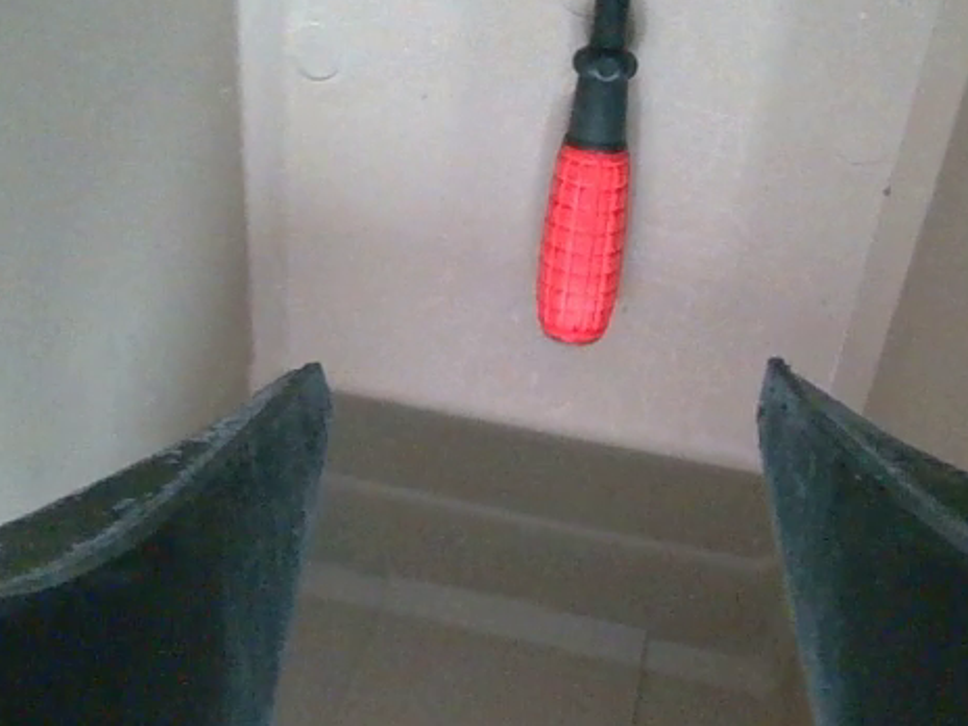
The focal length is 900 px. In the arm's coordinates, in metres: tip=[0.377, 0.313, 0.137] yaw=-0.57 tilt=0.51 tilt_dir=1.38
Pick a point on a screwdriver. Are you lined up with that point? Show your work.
Screwdriver: pixel (585, 232)
Where the gripper would land: (619, 199)
Error right in the picture ≈ -0.008 m
Error up in the picture ≈ -0.009 m
Picture right, in the arm's axes = (cos(yaw), sin(yaw)) = (cos(-0.57), sin(-0.57)) = (0.842, -0.540)
Picture up, in the arm's axes = (-sin(yaw), cos(yaw)) = (0.540, 0.842)
Move = error right × picture right + error up × picture up = -0.008 × (0.842, -0.540) + (-0.009) × (0.540, 0.842) = (-0.012, -0.003) m
Target = tip + move = (0.377, 0.313) + (-0.012, -0.003) = (0.365, 0.310) m
Length of the move = √((-0.012)² + (-0.003)²) = 0.012 m
Lined up (within 0.02 m)? 0.012 < 0.02, so yes
